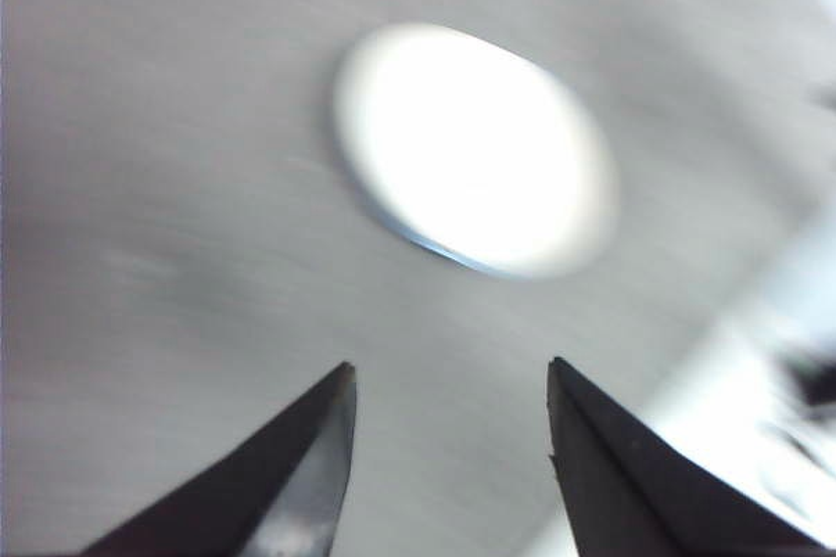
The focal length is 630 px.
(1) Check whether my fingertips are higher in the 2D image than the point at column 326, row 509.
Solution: yes
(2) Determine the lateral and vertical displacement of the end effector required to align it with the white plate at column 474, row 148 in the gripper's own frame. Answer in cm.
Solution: right: 1.5cm; down: 4.4cm
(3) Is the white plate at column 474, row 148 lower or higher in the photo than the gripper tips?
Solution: higher
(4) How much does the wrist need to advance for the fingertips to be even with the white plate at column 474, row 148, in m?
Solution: around 0.383m
